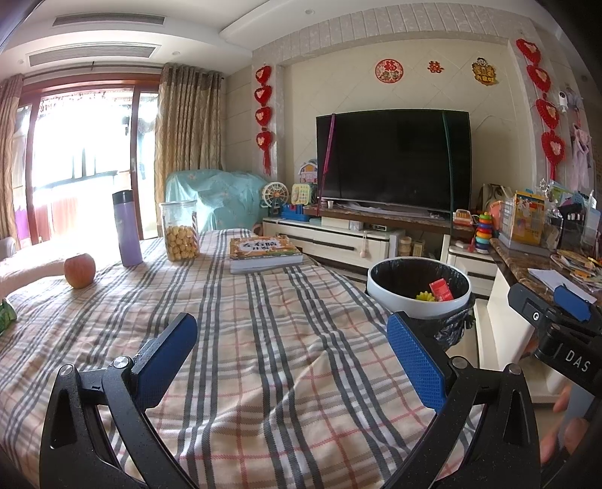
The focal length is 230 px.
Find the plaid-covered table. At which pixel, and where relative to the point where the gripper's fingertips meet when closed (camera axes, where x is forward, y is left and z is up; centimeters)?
[263,339], offset (14.2, 3.2, -7.9)

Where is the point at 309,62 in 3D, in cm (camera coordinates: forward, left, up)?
(177.1, -20.0, 184.4)

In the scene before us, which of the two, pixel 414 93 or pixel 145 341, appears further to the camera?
pixel 414 93

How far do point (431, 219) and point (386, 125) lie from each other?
2.367ft

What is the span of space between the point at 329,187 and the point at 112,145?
345.8 cm

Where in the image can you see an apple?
(79, 265)

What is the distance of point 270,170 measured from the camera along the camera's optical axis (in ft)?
7.521

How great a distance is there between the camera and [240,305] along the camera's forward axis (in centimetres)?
34.3

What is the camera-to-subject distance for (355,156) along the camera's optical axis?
1.608 meters

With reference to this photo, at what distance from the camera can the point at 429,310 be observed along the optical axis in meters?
0.282

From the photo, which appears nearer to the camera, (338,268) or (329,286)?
(329,286)

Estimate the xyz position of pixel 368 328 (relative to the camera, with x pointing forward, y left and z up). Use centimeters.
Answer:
(28.0, -10.3, -10.6)

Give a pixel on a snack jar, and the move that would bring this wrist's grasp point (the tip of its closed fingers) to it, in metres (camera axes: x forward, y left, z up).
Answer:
(181,230), offset (0.405, 0.271, 0.077)

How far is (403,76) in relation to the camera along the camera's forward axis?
131.9 centimetres

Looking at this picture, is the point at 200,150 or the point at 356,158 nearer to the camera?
the point at 356,158

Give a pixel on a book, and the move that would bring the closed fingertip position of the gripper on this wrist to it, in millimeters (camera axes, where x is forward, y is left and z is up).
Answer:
[265, 253], offset (390, 54, 22)

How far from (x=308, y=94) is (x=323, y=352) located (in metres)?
2.305

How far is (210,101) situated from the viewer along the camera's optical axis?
7.986 feet

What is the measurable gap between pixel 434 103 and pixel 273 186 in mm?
1593

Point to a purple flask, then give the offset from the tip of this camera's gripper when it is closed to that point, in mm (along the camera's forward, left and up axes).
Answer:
(127, 228), offset (356, 414, 84)

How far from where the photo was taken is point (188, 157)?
2.440 metres

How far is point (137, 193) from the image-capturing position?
2.183 m
